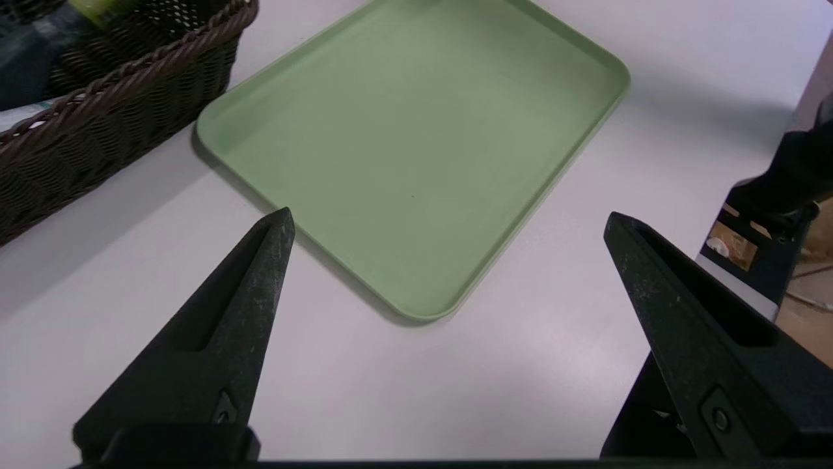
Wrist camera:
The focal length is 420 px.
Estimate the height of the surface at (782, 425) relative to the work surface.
The surface at (782, 425) is 24.8 centimetres above the work surface.
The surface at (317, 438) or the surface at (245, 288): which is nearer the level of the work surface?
The one that's lower is the surface at (317, 438).
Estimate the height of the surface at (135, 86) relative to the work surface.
Measured up from the work surface, the surface at (135, 86) is at 9.9 centimetres.
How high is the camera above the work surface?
The lens's height over the work surface is 30.8 centimetres.
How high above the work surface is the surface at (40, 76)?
Relative to the work surface, the height of the surface at (40, 76) is 6.5 centimetres.
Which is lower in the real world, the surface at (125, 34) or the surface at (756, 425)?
The one that's lower is the surface at (125, 34).
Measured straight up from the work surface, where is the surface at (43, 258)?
Relative to the work surface, the height of the surface at (43, 258) is 0.0 centimetres.
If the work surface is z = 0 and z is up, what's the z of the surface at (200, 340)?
Relative to the work surface, the height of the surface at (200, 340) is 22.6 centimetres.
